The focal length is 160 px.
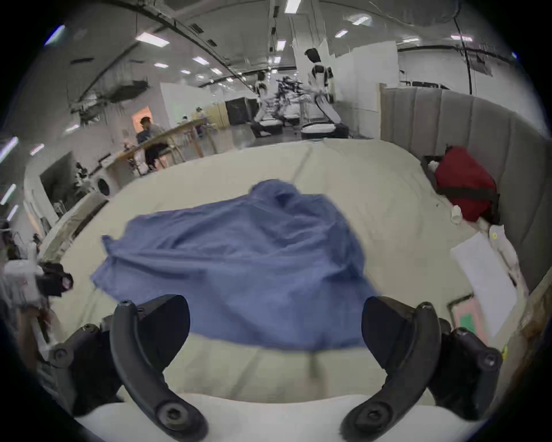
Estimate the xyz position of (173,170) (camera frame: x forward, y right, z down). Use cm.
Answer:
(90.0, -67.4, -33.5)

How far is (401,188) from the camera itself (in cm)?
37.3

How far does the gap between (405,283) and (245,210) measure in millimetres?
327

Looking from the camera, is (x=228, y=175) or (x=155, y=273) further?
(x=228, y=175)

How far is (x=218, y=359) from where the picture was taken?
0.15 m

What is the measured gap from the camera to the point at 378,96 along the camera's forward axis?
674mm

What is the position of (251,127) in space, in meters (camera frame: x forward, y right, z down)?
(3.243, -0.552, -2.103)

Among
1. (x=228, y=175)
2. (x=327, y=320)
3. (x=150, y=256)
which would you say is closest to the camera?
(x=327, y=320)

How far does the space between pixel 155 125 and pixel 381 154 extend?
3402 millimetres

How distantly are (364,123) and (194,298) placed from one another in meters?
3.30

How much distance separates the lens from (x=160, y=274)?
0.830 feet

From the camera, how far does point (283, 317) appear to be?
0.596ft

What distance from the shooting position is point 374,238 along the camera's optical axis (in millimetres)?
267

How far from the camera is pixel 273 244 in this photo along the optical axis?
27.3cm

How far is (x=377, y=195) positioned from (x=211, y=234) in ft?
1.33

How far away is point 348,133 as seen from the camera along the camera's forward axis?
78.93 inches

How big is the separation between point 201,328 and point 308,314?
152mm

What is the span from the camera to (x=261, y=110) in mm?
3076

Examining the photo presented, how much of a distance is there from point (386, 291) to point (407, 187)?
35.7cm

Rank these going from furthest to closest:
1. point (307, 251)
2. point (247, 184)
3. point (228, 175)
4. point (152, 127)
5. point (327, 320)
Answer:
point (152, 127)
point (228, 175)
point (247, 184)
point (307, 251)
point (327, 320)

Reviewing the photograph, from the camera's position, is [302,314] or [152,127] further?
[152,127]

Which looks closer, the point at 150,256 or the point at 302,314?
the point at 302,314

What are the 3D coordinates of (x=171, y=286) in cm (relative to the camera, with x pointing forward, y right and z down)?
(23.8, -18.7, 11.6)
